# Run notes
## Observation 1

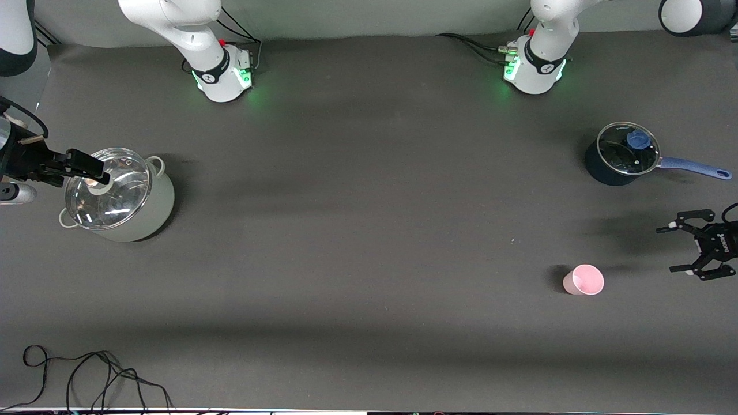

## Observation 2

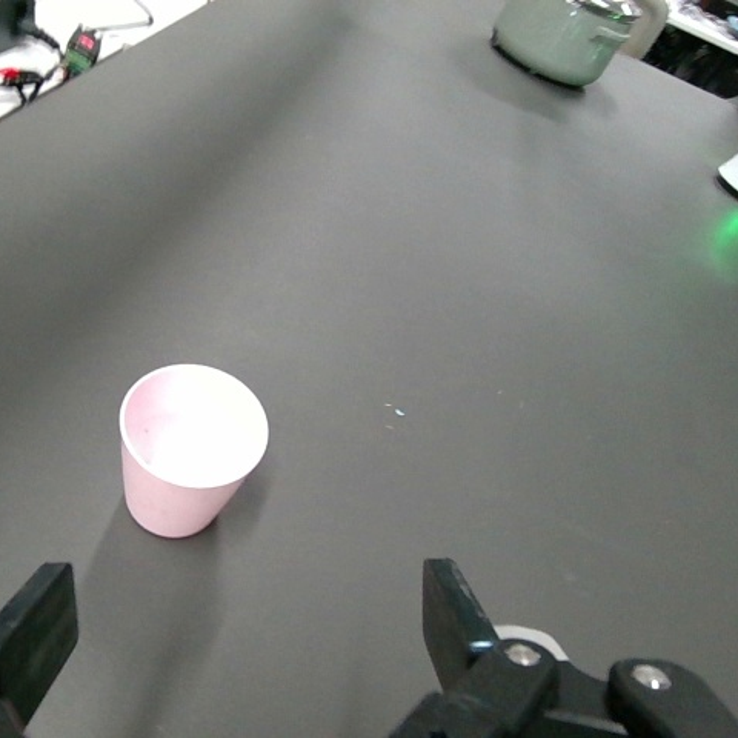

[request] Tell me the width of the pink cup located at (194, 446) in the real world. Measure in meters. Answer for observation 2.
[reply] 0.071 metres
